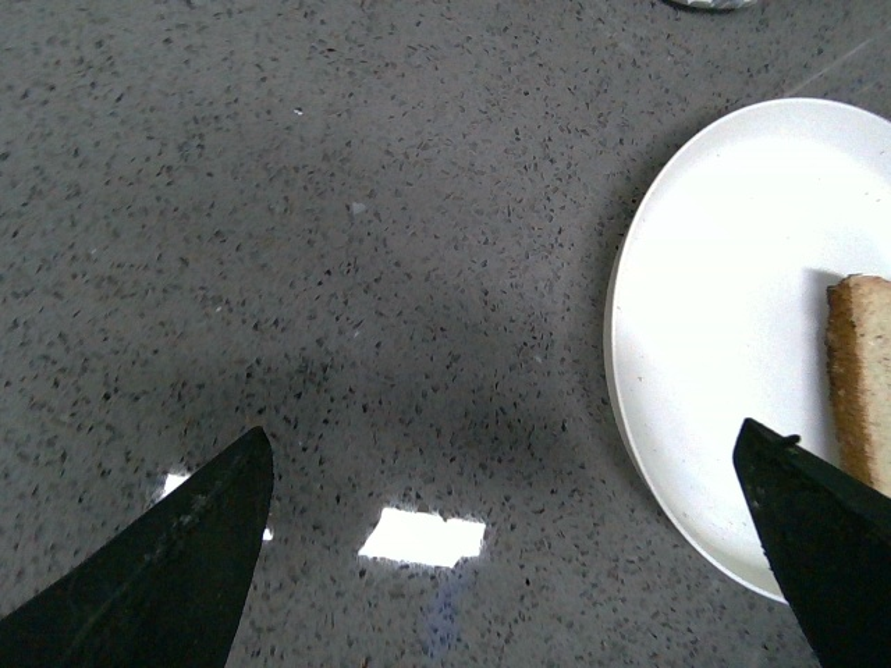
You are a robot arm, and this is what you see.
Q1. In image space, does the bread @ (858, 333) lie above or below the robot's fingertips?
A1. In the photo, the bread @ (858, 333) is above the robot's fingertips.

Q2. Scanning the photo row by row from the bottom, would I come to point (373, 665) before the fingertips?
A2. Yes.

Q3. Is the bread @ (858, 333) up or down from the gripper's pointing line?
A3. It's down.

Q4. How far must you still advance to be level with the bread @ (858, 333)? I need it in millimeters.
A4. 99 mm in the pointing direction.

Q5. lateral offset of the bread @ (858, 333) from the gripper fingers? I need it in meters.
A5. 0.143 m right.

